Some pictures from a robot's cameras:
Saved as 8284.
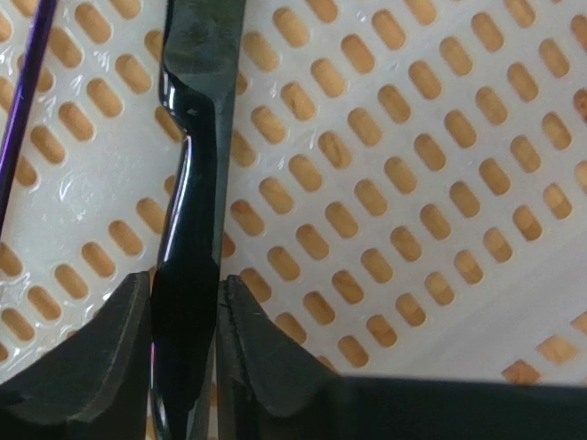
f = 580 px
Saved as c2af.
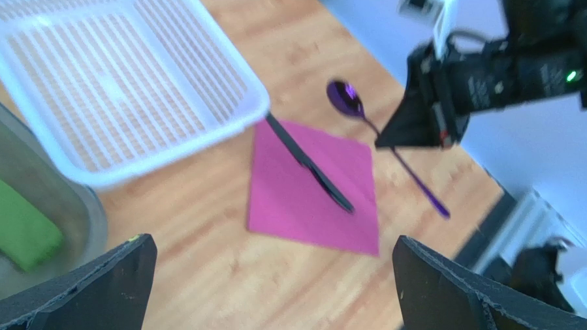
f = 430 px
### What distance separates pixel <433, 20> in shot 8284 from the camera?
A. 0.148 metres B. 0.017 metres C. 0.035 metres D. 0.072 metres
A

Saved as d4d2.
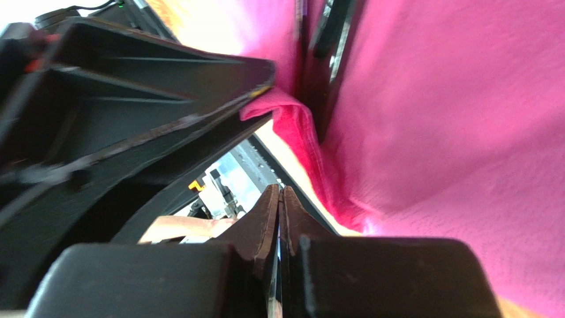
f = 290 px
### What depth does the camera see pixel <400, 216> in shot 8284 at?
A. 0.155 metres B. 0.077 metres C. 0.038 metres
A

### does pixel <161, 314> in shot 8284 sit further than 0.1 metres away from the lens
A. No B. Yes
B

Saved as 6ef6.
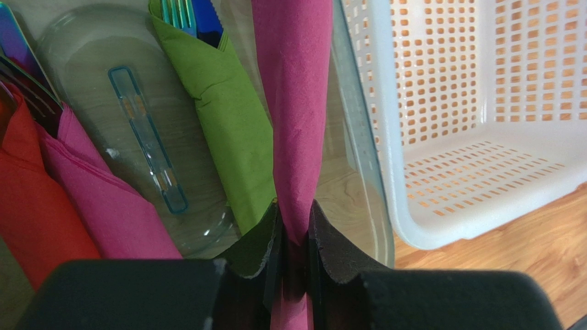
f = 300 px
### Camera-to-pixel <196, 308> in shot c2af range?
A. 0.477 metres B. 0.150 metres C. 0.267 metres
A

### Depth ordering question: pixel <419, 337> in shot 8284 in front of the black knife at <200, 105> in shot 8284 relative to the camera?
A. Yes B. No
B

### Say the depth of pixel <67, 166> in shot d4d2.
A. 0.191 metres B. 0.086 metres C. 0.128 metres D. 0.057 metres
B

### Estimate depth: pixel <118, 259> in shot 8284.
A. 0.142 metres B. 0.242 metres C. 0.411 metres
A

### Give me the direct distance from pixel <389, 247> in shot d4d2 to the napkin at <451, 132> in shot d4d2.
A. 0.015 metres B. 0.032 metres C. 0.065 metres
C

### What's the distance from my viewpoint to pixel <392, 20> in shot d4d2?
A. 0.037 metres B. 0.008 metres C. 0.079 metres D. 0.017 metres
C

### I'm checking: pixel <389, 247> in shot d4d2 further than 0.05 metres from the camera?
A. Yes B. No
B

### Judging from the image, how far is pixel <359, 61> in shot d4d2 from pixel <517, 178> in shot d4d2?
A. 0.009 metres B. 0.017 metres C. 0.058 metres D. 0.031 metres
C

